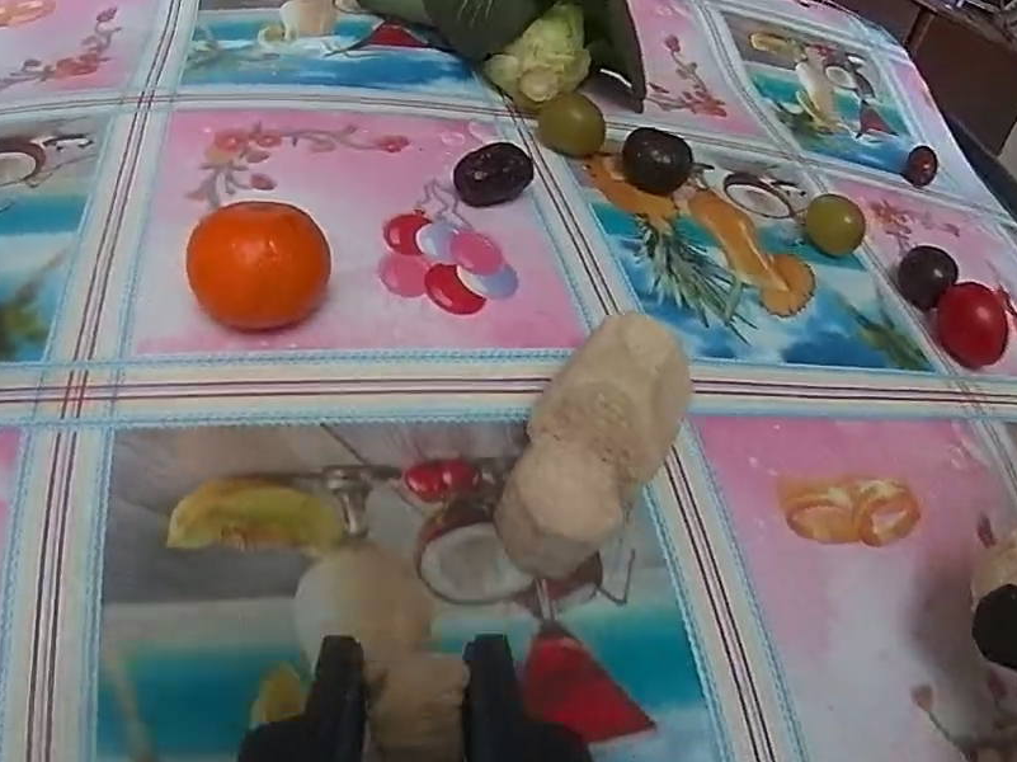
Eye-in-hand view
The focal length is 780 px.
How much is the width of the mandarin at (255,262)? 3.5cm
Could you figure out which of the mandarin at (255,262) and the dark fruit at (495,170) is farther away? The dark fruit
